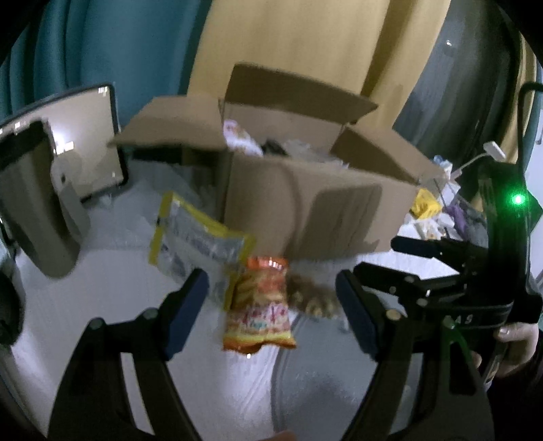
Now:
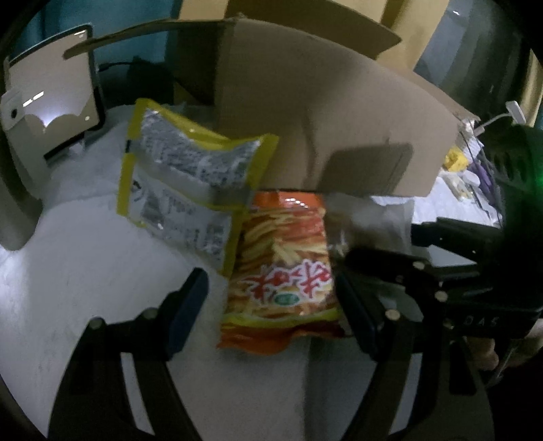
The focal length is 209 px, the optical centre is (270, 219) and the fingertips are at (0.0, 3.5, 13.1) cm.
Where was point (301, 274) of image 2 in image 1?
[269, 311]
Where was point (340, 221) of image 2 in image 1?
[298, 282]
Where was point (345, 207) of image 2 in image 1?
[305, 271]
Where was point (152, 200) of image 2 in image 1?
[177, 260]
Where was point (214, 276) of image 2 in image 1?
[219, 309]
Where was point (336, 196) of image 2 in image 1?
[299, 262]
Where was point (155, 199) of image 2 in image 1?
[180, 261]
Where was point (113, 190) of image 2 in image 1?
[145, 246]
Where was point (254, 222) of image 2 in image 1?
[242, 280]
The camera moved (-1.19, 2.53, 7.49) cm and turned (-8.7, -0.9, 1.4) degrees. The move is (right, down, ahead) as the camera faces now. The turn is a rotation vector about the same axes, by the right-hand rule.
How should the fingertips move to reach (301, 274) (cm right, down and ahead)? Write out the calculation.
In image 1: (269, 311)
Lens distortion: small
Corrected for the turn = (269, 311) rotated by (8.7, 0.9, -1.4) degrees = (274, 275)
Shift in x = 274 - 301 = -27 px
Pixels from centre = 274 - 270 = 4 px
Depth = (focal length × move right - pixels from centre × move ahead) / shift = (209 × (-1.19) - 4 × 7.49) / (-27) = (-248.71 - 29.96) / (-27) = -278.67 / (-27) = 10.3 cm
Right of the camera = (x - centre x) × depth / focal length = (301 - 270) × 10.3 / 209 = 1.5 cm
Down from the camera = (y - centre y) × depth / focal length = (274 - 219) × 10.3 / 209 = 2.7 cm
From the fingertips = (right, down, depth) - fingertips = (1.5, 2.7, 10.3) - (0.0, 3.5, 13.1) = (1.5, -0.8, -2.8) cm
Between the fingers? maybe
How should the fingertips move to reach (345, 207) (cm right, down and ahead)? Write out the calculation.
In image 1: (305, 271)
Lens distortion: small
Corrected for the turn = (305, 271) rotated by (8.7, 0.9, -1.4) degrees = (308, 238)
Shift in x = 308 - 345 = -37 px
Pixels from centre = 308 - 270 = 38 px
Depth = (focal length × move right - pixels from centre × move ahead) / shift = (209 × (-1.19) - 38 × 7.49) / (-37) = (-248.71 - 284.62) / (-37) = -533.33 / (-37) = 14.4 cm
Right of the camera ≈ 5.4 cm
Down from the camera ≈ -0.9 cm
From the fingertips = (right, down, depth) - fingertips = (5.4, -0.9, 14.4) - (0.0, 3.5, 13.1) = (5.4, -4.4, 1.3) cm
Between the fingers? no
